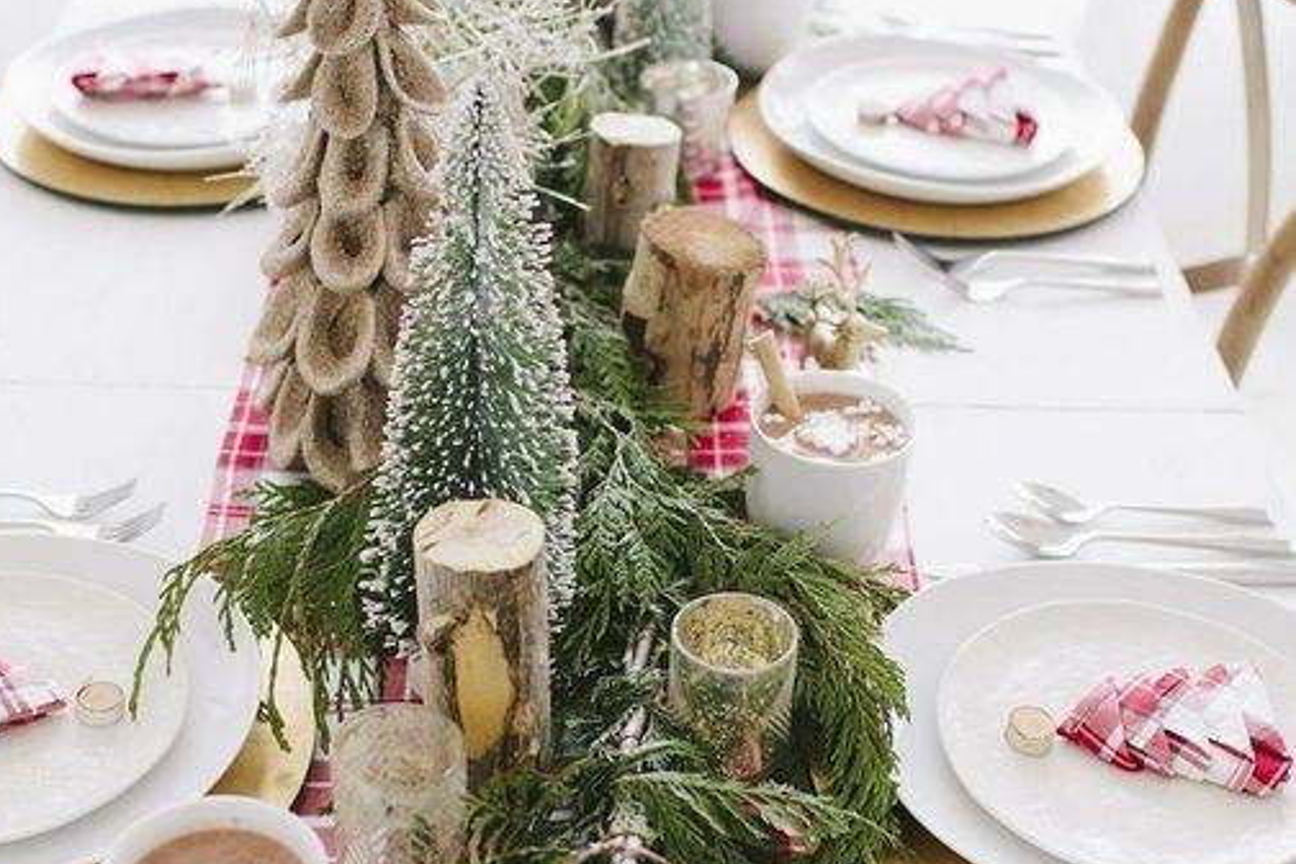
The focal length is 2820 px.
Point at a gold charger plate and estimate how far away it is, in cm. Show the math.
Location: (934, 214)
Edges: (739, 163), (1114, 209)
Size in the image = √((1114 - 739)² + (209 - 163)²) = 378 px
Real size ≈ 28.6 cm
Distance = focal length · real size / size in the image = 2820 · 28.6 / 378 = 213.4 cm
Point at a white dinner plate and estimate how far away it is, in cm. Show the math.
Location: (934, 63)
Edges: (759, 96), (1114, 140)
Size in the image = √((1114 - 759)² + (140 - 96)²) = 358 px
Real size ≈ 28.1 cm
Distance = focal length · real size / size in the image = 2820 · 28.1 / 358 = 221.3 cm
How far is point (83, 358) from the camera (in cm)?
194.9
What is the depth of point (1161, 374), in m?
1.960
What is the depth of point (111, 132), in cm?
213.9
